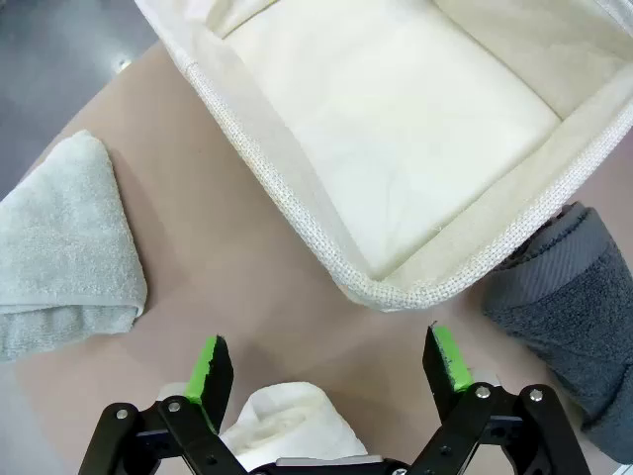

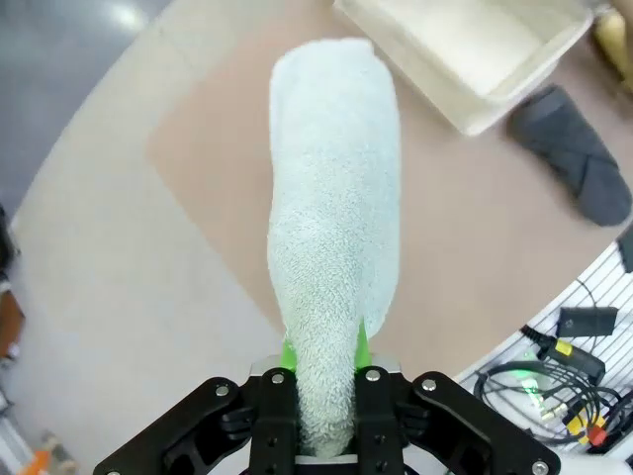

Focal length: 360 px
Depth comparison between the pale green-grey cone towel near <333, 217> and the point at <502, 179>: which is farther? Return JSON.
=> {"estimate": "point at <502, 179>"}
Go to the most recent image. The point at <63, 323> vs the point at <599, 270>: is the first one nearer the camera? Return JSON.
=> {"estimate": false}
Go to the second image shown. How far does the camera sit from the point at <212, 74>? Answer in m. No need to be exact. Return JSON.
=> {"estimate_m": 0.49}
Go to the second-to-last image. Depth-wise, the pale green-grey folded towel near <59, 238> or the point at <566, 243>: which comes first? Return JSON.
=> {"estimate": "point at <566, 243>"}
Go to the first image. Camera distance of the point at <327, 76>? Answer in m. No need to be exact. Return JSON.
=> {"estimate_m": 0.26}
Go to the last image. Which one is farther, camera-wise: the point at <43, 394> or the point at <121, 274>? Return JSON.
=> {"estimate": "point at <43, 394>"}
